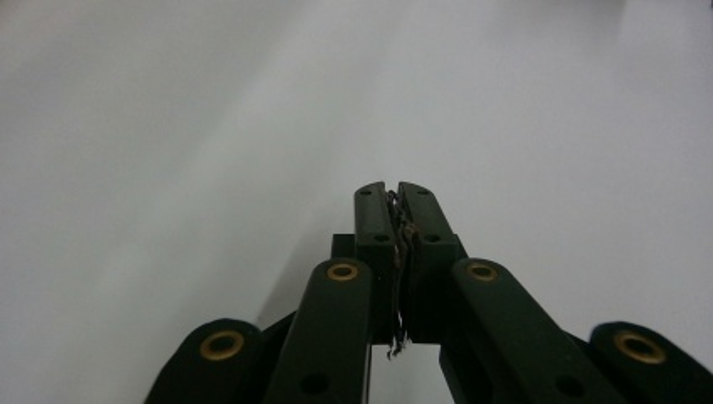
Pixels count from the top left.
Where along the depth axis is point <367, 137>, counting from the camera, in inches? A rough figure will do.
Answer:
The depth is 6 in.
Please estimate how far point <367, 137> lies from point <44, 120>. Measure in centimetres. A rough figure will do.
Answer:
Straight line: 13 cm.
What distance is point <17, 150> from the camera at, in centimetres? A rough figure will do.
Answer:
Estimated at 14 cm.
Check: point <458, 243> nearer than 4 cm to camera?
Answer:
no
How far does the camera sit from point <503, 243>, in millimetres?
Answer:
144 mm from the camera.
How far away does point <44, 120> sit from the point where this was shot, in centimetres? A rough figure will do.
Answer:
15 cm or so.
